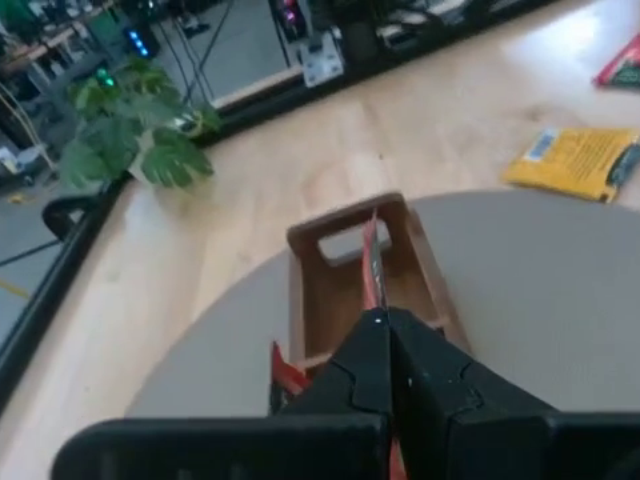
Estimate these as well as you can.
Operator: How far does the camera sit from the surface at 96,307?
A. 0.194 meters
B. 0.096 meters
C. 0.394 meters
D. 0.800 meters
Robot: C
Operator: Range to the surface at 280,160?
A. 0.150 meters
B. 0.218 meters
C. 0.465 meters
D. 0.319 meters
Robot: C
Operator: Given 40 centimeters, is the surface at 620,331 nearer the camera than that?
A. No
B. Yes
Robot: B
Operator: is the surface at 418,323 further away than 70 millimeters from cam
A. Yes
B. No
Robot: A
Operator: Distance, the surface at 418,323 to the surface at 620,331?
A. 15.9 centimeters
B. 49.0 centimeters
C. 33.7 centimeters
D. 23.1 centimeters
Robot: A
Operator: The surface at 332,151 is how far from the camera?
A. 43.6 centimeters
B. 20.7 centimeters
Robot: A
